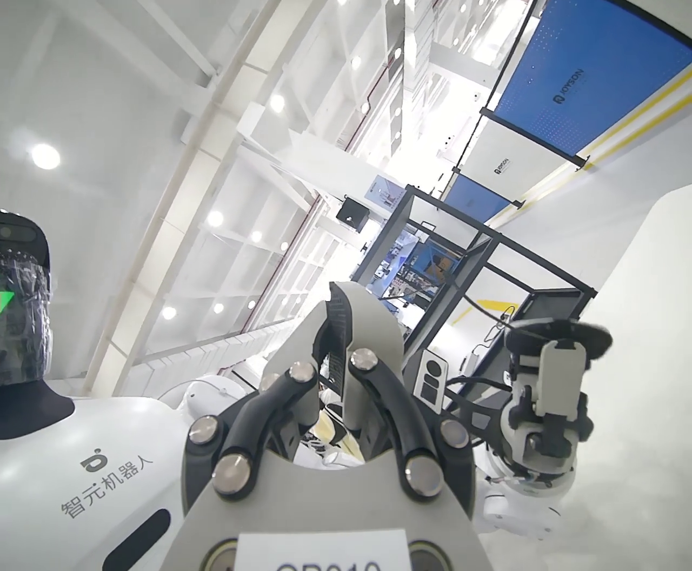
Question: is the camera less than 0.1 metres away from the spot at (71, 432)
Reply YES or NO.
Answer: NO

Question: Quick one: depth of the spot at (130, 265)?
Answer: approx. 2.5 metres

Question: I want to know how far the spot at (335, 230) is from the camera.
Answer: approx. 4.8 metres

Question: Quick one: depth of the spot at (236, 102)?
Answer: approx. 2.1 metres

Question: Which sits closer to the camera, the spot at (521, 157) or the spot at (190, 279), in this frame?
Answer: the spot at (521, 157)

